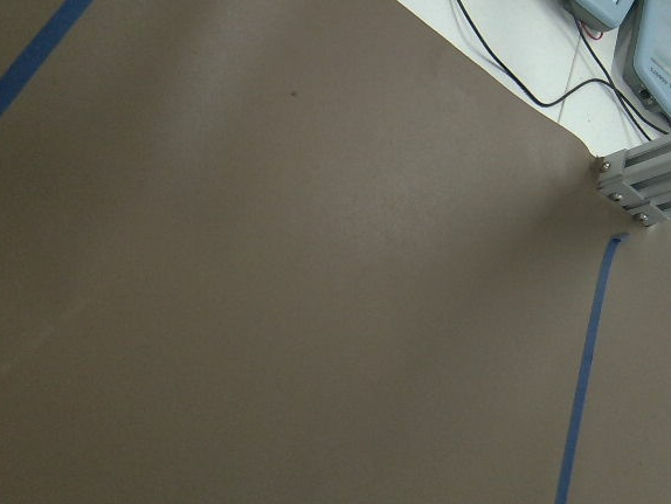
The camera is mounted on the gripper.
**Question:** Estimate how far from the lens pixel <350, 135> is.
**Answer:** 34.2 cm

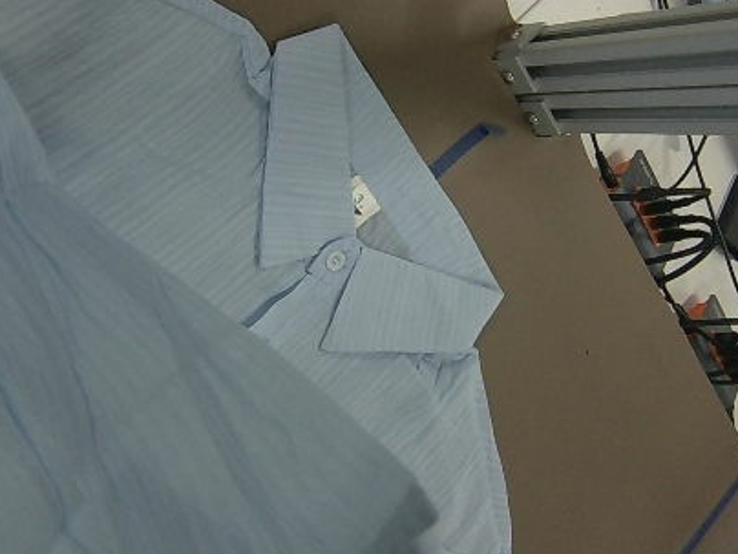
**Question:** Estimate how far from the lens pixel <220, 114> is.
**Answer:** 43.6 cm

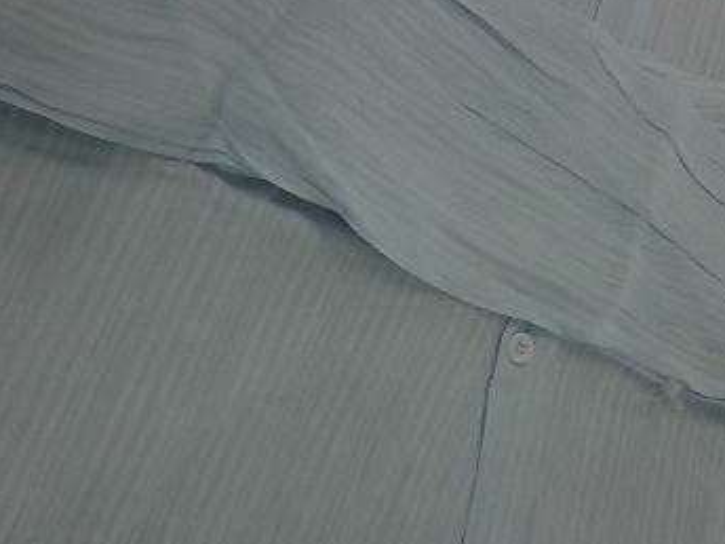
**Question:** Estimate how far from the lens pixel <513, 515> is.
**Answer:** 36.6 cm

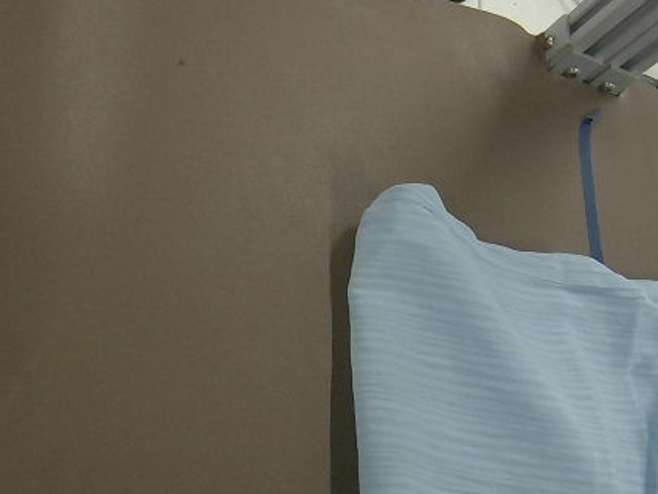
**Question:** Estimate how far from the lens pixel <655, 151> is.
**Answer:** 54.1 cm

